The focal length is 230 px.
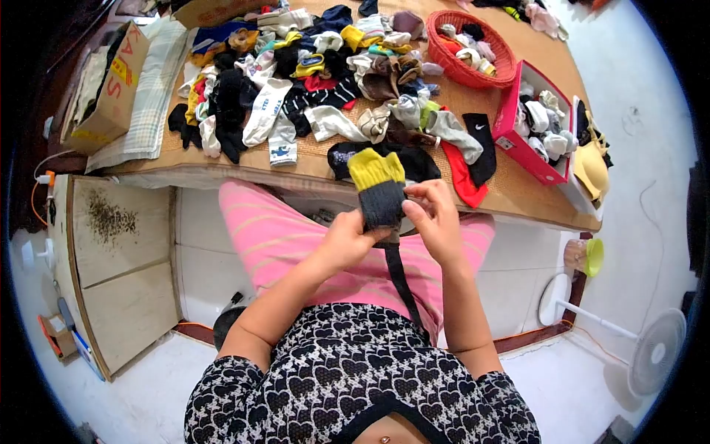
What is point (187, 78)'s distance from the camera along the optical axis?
1.436ft

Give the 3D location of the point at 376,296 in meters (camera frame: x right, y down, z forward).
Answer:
(0.034, 0.131, 0.372)

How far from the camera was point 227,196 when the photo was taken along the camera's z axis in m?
0.49

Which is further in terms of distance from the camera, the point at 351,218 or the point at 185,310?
the point at 185,310

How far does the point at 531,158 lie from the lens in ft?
1.52

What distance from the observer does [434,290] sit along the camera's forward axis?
0.45m

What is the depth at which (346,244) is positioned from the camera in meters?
0.31

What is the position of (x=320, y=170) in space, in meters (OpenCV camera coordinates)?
(-0.079, -0.109, 0.494)

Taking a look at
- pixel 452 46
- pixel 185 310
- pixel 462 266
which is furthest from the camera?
pixel 185 310

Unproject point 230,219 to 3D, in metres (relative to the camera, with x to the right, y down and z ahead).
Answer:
(-0.292, -0.001, 0.472)

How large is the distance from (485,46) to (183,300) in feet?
5.69

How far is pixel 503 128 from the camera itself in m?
0.46

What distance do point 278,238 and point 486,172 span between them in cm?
51.5

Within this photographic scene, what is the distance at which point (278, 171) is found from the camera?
487mm

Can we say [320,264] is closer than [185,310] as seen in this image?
Yes

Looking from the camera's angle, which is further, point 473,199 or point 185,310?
point 185,310

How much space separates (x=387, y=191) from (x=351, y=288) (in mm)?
181

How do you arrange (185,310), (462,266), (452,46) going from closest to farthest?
(462,266) < (452,46) < (185,310)

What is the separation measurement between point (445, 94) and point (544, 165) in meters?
0.34

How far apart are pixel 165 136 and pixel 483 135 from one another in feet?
2.92

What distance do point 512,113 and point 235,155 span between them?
687mm

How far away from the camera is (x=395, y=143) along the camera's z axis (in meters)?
0.49

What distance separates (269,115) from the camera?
452mm
